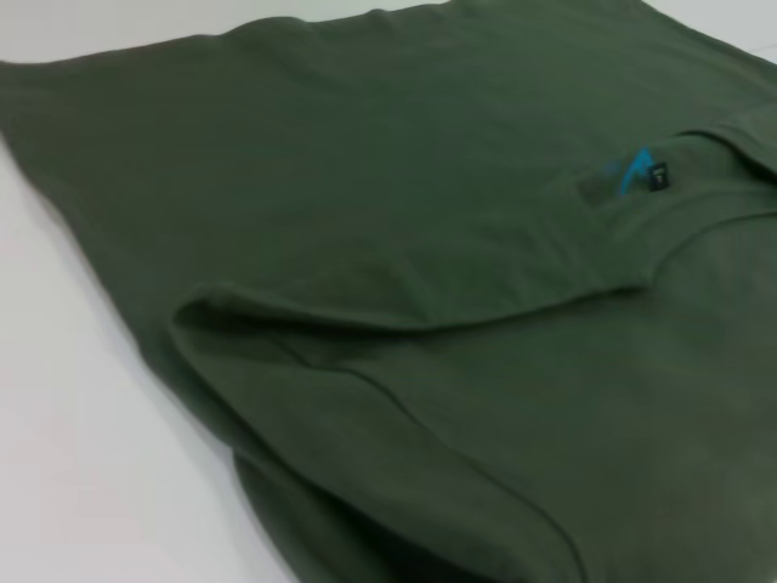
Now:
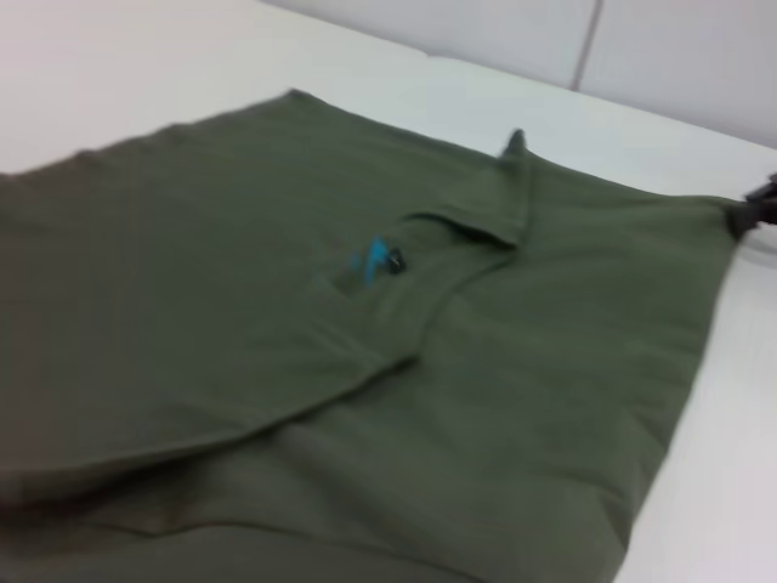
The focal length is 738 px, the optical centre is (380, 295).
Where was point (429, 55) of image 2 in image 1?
out of view
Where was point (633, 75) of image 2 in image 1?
out of view
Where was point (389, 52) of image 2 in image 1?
out of view
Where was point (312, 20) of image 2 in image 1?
out of view
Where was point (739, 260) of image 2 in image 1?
out of view
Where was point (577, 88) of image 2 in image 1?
out of view
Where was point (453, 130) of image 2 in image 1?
out of view
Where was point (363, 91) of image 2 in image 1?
out of view
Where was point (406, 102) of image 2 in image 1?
out of view
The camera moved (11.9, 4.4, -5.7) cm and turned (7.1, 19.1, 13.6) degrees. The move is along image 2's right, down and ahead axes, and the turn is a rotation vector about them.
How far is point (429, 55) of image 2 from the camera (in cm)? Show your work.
Same point in image 1: out of view, so can't triangulate
Depth by eye: about 93.3 cm
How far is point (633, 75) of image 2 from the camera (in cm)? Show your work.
Same point in image 1: out of view, so can't triangulate
Depth by eye: about 83.0 cm
